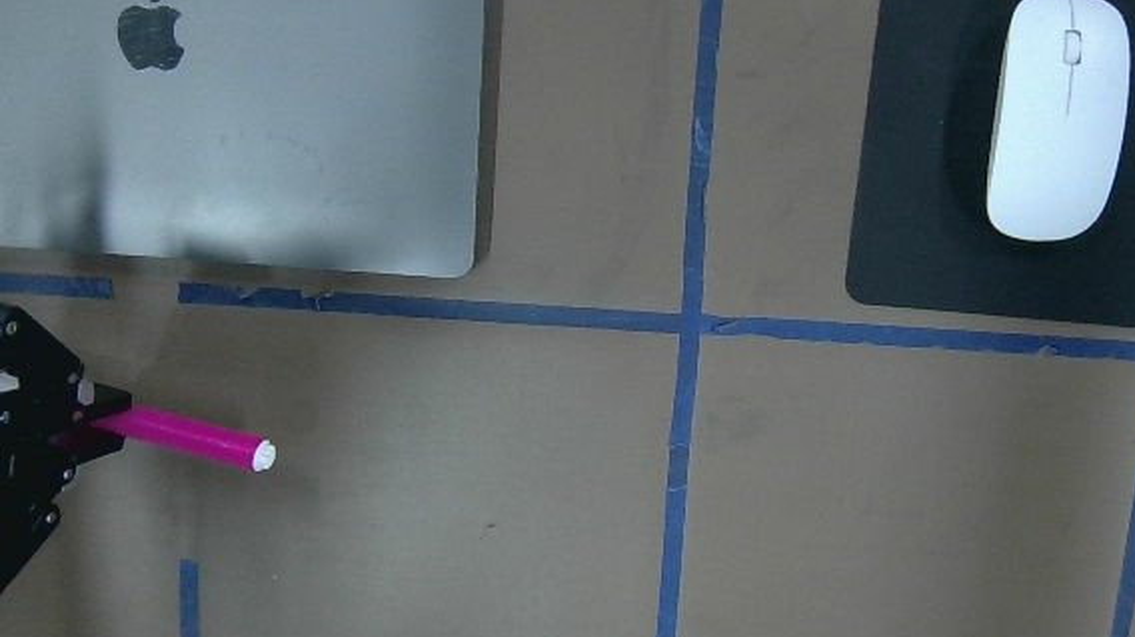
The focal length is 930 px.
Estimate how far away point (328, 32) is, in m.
0.428
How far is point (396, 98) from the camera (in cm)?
43.3
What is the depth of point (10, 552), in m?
0.364
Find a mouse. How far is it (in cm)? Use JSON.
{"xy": [1058, 116], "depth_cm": 42.0}
